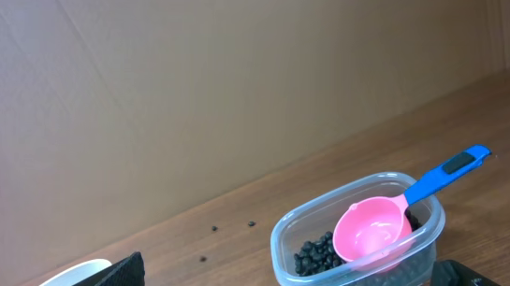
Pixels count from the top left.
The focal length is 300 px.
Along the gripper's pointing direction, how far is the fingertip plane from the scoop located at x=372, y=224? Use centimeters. 17.7cm.
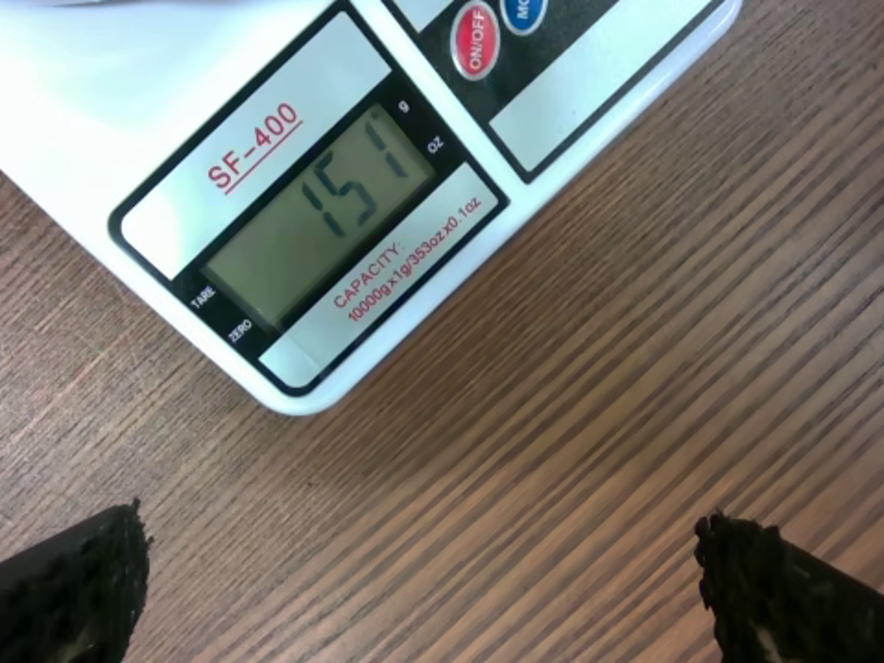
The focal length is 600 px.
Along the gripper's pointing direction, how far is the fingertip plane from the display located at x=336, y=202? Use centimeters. 5.8cm.
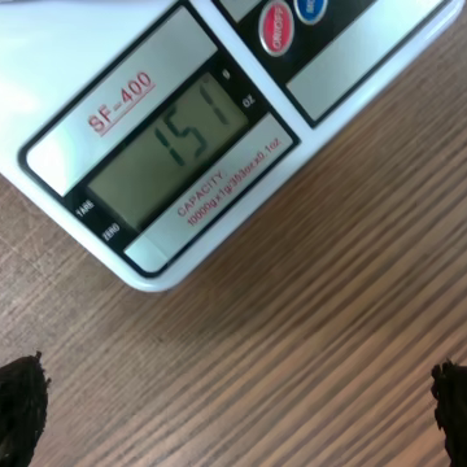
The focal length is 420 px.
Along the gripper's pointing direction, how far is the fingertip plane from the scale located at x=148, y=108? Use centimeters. 5.8cm.
